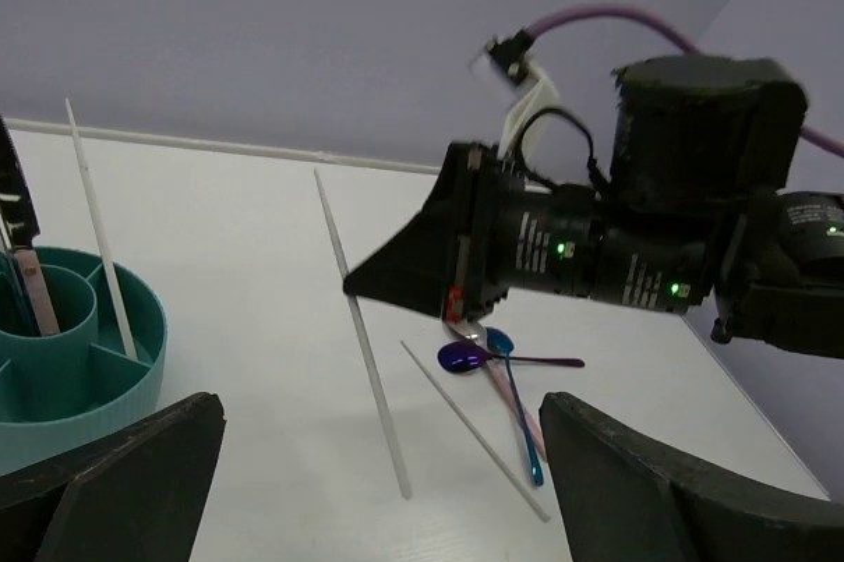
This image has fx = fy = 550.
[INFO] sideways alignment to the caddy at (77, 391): Left: 21.1 cm.
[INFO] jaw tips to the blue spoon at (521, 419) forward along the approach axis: 21.6 cm.
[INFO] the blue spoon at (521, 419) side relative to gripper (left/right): Right.
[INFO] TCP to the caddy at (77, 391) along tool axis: 12.2 cm.
